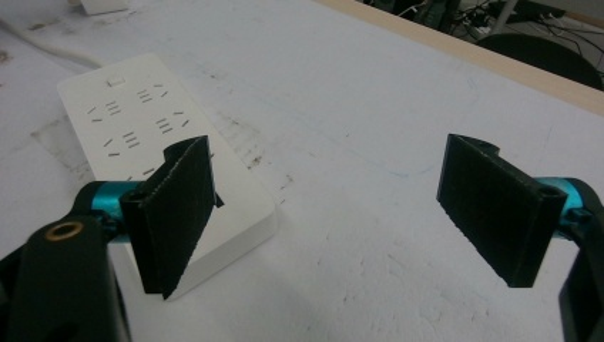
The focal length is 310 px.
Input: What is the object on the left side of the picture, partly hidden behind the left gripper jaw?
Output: It is a white power strip.
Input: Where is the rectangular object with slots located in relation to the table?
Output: On the table
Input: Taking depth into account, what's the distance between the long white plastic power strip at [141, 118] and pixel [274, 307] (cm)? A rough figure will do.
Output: About 17 cm.
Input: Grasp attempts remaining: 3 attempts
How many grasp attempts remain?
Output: 3 attempts
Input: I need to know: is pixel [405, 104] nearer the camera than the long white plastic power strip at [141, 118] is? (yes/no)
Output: No.
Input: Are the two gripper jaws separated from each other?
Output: Yes, they are apart.
